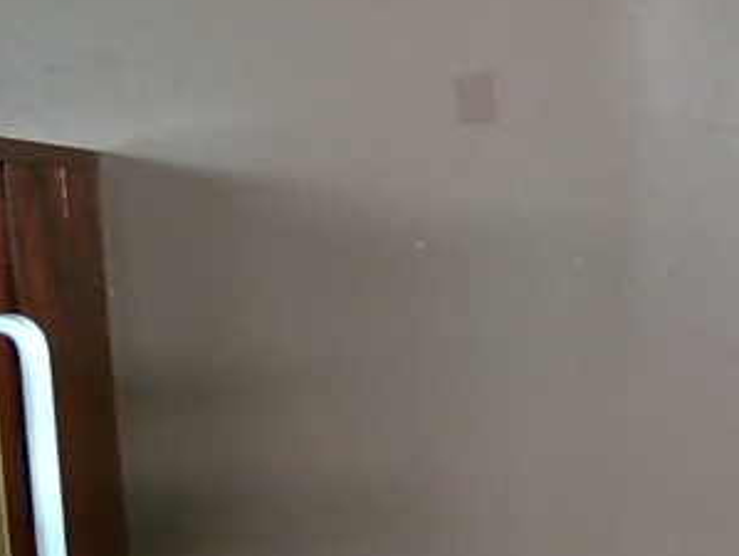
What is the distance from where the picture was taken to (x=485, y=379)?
23.37 inches

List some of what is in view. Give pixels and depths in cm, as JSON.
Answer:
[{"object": "handle", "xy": [43, 488], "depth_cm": 46.5}]

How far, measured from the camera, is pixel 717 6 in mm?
555

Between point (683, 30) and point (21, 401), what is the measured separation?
41.6 centimetres

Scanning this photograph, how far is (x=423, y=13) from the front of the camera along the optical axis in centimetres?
58.0

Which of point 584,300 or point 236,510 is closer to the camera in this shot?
point 584,300

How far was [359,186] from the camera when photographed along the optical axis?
0.595m

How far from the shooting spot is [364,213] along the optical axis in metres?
0.596

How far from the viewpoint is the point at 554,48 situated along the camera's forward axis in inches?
22.49

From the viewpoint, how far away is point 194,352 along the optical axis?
2.027 ft

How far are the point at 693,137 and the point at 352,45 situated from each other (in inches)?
8.39

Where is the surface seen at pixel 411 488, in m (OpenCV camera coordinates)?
(0.027, 0.133, 0.606)

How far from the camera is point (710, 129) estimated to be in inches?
22.11

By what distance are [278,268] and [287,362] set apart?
59mm

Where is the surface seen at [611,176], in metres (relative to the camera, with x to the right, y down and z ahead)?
(0.148, -0.062, 0.573)

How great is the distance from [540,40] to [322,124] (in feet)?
0.461

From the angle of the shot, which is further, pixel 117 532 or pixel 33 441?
pixel 117 532

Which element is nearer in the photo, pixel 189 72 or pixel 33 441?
pixel 33 441
